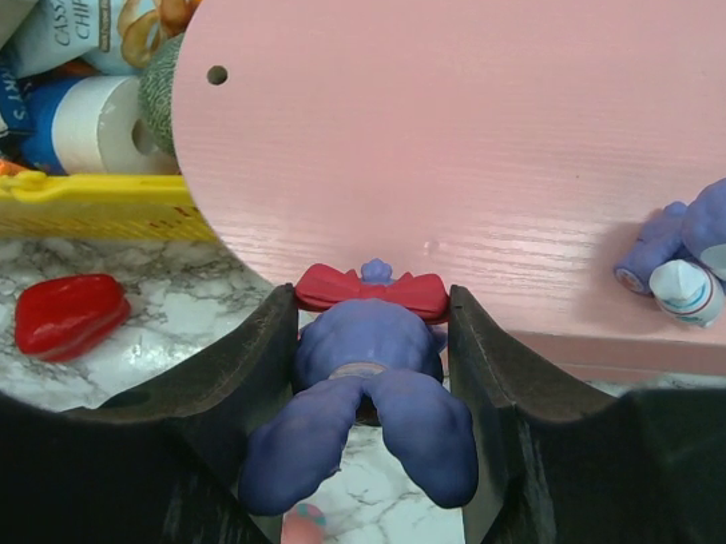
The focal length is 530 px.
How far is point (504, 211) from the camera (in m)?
0.190
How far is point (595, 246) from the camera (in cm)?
18.8
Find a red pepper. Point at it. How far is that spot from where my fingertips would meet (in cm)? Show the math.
Where the fingertips would meet: at (375, 298), depth ~ 14.9 cm
Red pepper: at (67, 316), depth ~ 47.2 cm
Forward = object depth - fingertip depth = 47.2 - 14.9 = 32.3 cm
Right of the fingertips ~ -29.3 cm
Down from the fingertips ~ 6.0 cm
Total distance = sqrt(forward**2 + right**2 + down**2) = sqrt(32.3**2 + (-29.3)**2 + 6.0**2) = 44.0 cm
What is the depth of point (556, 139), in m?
0.197
